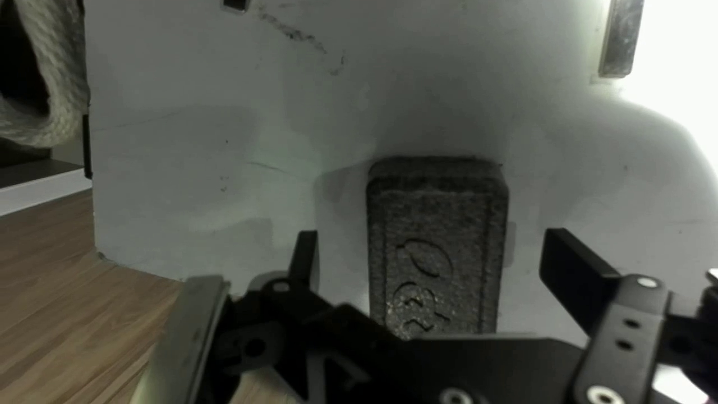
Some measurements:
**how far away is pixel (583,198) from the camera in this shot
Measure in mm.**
It's 160 millimeters away.

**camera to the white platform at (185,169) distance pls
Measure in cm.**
It's about 18.8 centimeters away.

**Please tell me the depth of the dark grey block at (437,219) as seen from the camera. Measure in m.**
Maybe 0.143 meters.

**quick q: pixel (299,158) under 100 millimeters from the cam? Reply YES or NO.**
NO

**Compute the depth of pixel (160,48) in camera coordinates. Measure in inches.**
6.8 inches.

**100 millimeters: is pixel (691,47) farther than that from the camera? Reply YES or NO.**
YES

